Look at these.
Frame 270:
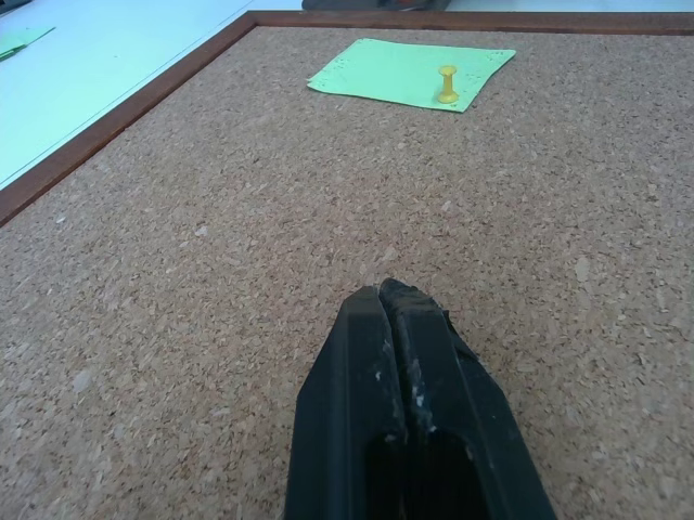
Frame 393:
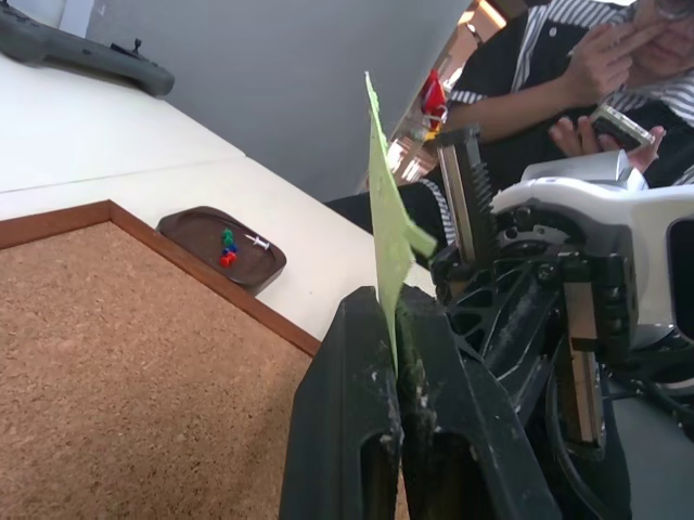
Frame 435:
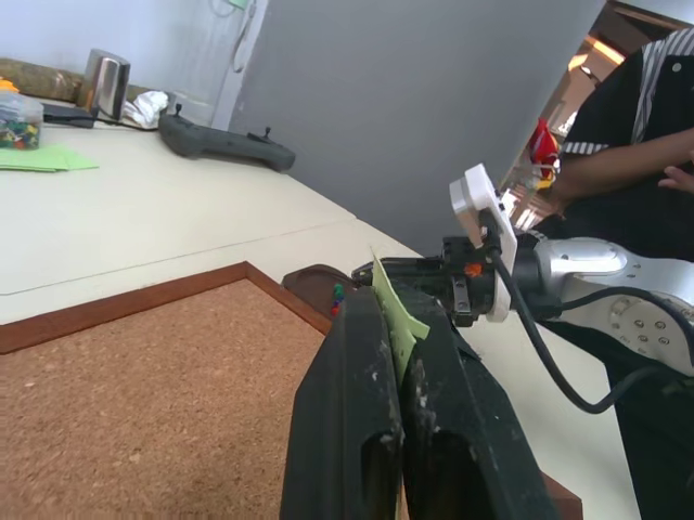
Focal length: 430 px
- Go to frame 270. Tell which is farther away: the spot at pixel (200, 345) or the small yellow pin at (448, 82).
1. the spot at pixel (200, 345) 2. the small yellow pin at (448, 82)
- 2.
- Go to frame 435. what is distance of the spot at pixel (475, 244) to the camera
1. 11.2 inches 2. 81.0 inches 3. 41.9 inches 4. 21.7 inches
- 1.
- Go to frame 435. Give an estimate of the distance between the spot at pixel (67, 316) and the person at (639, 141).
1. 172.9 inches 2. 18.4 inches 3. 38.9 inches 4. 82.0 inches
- 3.
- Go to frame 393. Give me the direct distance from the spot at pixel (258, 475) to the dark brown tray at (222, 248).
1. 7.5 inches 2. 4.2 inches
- 1.
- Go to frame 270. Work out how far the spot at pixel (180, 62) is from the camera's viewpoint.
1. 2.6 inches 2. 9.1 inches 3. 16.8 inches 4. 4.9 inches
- 2.
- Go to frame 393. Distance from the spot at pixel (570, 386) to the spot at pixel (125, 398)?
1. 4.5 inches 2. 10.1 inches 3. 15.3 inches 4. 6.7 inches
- 4.
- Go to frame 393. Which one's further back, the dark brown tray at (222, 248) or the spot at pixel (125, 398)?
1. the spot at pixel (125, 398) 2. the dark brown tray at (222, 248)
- 2.
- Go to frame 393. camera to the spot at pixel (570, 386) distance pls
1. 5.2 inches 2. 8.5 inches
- 1.
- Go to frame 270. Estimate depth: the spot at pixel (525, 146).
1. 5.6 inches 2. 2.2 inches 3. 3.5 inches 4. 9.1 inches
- 1.
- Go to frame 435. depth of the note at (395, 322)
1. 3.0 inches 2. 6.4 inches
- 1.
